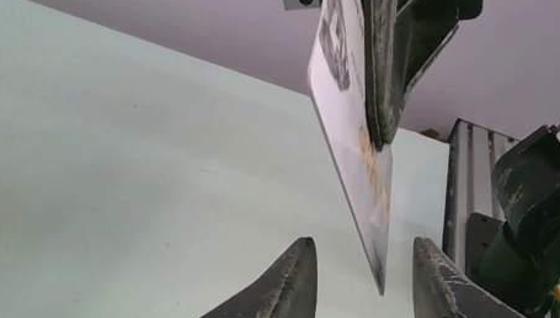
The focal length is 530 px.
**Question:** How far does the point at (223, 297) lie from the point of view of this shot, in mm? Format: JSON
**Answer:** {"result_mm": 396}

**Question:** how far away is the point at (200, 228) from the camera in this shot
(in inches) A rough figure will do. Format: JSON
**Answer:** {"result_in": 18}

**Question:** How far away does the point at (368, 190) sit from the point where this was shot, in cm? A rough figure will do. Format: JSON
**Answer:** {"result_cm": 14}

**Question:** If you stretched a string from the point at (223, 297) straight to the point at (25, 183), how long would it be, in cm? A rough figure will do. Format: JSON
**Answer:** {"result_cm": 19}

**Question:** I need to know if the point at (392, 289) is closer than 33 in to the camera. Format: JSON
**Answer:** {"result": true}

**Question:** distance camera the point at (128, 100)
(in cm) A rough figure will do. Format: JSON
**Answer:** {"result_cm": 59}

